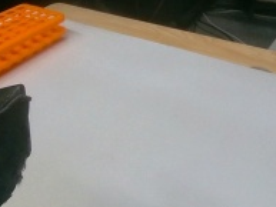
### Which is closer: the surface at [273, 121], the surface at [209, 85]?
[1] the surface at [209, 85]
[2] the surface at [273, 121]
2

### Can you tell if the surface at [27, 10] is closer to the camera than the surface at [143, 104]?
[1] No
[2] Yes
1

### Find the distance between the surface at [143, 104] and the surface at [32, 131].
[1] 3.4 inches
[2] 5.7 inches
2

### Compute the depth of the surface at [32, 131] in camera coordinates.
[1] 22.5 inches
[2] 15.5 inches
2

